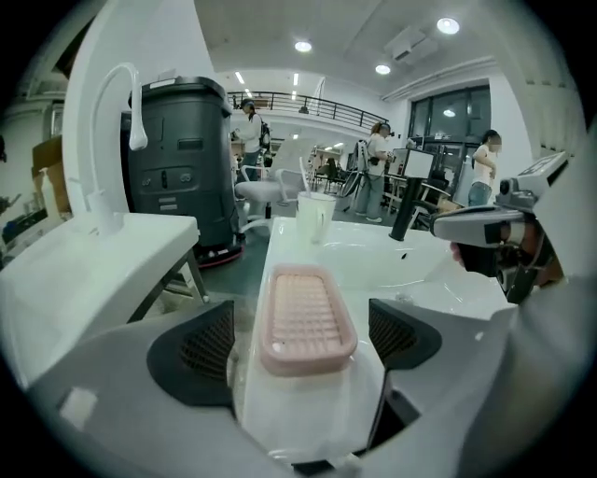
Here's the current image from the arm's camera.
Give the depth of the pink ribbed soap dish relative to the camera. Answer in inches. 5.2 in, roughly.
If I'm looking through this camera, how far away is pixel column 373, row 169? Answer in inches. About 69.8 in from the camera.
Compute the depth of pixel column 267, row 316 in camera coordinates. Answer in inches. 4.7 in or so.
